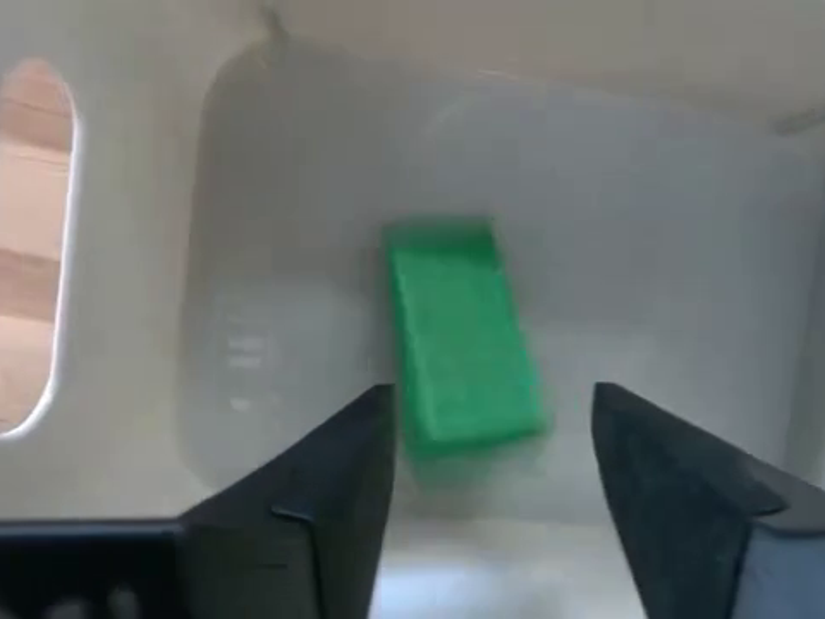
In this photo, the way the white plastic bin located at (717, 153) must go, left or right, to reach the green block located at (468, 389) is left.
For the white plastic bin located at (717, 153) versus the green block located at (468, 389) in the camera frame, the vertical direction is up.
